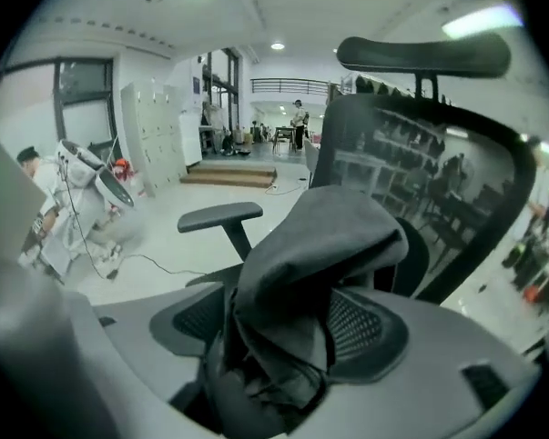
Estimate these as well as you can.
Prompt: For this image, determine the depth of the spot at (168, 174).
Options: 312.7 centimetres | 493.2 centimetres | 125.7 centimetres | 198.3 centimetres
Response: 198.3 centimetres

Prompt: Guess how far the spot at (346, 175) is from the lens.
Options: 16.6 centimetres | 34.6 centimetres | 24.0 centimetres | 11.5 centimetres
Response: 34.6 centimetres

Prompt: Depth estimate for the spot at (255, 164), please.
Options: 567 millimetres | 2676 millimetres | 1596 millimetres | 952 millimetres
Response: 2676 millimetres

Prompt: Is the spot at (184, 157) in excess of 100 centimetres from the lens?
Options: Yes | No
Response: Yes

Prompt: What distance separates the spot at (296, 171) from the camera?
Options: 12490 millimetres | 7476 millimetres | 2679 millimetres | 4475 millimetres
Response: 2679 millimetres

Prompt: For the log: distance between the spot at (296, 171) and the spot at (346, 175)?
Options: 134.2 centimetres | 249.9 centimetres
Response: 249.9 centimetres

